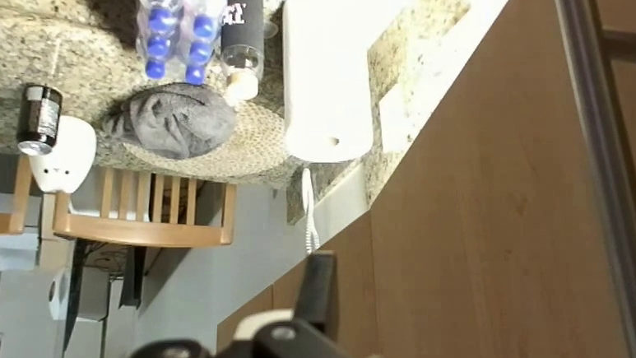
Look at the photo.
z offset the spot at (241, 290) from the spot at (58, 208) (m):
0.36
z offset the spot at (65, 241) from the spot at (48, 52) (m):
2.49
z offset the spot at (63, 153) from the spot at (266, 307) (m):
0.46
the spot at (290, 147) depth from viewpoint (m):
1.11
